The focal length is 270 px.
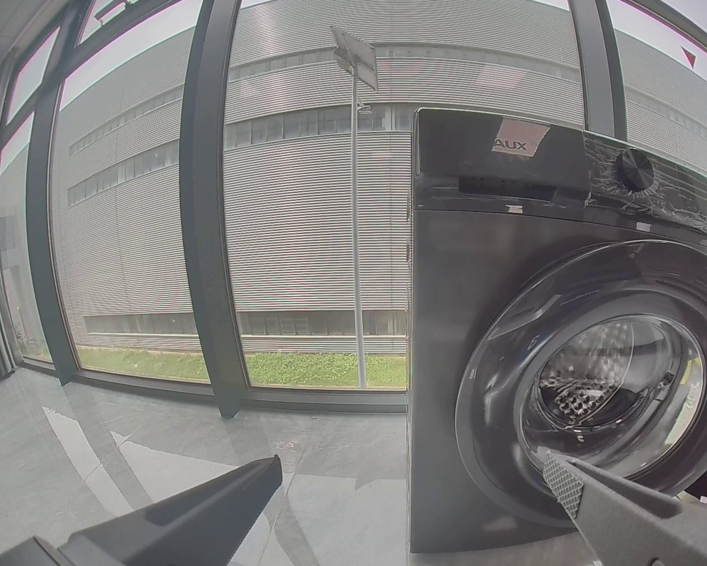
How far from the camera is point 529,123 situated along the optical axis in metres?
0.262

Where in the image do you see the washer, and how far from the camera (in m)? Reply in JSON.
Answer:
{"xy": [491, 339], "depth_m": 0.279}

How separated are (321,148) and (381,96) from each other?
0.277 metres

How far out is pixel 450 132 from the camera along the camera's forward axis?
0.279 metres

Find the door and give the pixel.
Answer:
[606, 383]

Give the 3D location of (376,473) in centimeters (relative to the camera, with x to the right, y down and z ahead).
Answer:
(5.1, 57.3, 70.6)

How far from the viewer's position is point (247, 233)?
105.5cm

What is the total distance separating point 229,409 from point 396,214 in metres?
1.015

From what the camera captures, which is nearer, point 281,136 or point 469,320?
point 469,320

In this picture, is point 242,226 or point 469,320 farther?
point 242,226

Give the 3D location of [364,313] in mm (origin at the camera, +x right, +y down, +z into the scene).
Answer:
(38, 115, 1032)

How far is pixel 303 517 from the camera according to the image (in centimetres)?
56.9

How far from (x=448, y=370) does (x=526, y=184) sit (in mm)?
250

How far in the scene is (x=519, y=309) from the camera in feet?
0.883

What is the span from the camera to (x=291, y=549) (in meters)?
0.473

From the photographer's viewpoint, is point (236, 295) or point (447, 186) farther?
point (236, 295)

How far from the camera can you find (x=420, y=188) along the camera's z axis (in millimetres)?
298

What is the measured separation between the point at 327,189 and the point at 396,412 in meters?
0.888

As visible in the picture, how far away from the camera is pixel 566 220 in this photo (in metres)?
0.267
